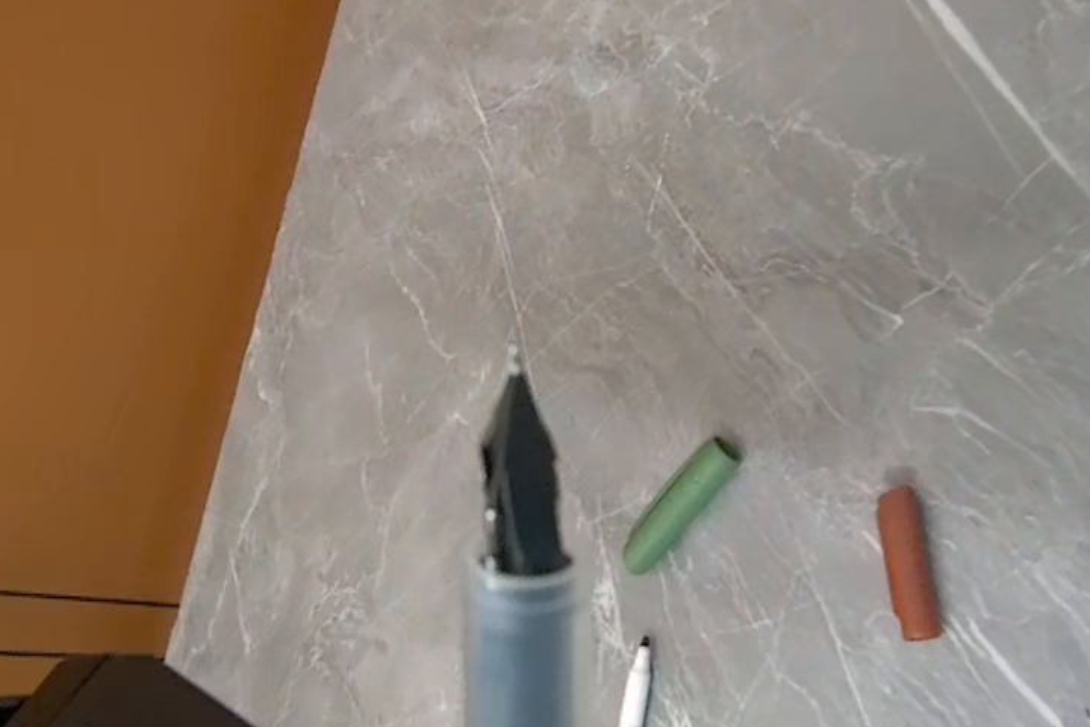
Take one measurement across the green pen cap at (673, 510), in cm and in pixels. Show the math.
Physical span ~ 5.9 cm
Edge pixels: (625, 567), (729, 445)
Apparent span = sqrt((729 - 625)**2 + (567 - 445)**2) = 160 px
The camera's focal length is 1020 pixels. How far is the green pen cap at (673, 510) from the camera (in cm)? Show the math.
Depth = focal length * physical span / apparent span = 1020 * 5.9 / 160 = 37.6 cm
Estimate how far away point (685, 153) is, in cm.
42.2
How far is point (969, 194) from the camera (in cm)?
33.1
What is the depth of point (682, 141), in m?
0.425
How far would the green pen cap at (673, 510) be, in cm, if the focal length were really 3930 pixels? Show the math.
Depth = focal length * physical span / apparent span = 3930 * 5.9 / 160 = 144.9 cm
